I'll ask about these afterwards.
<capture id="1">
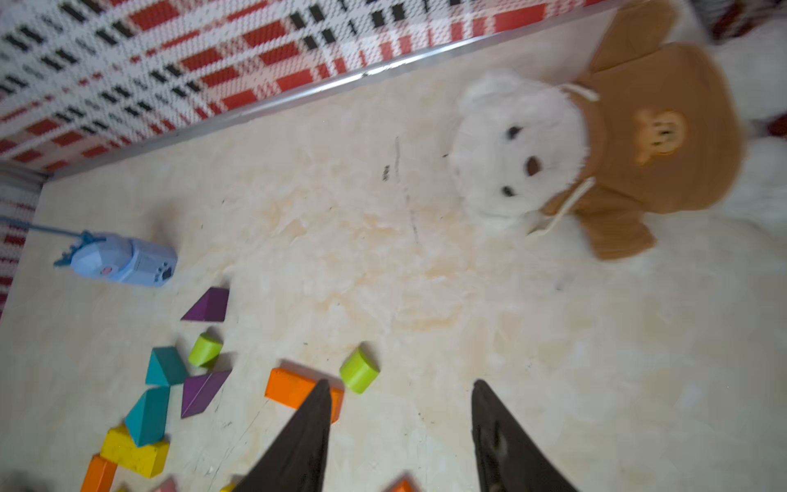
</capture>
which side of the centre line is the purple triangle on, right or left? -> left
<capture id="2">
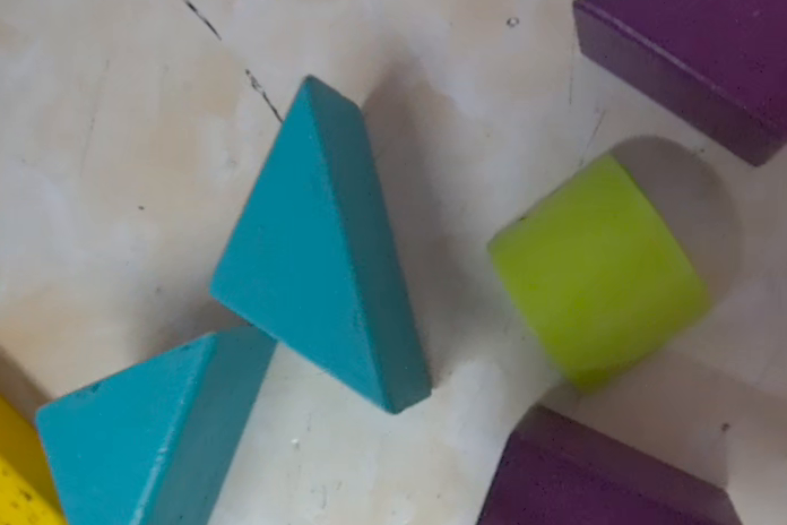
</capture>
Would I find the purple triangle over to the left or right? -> right
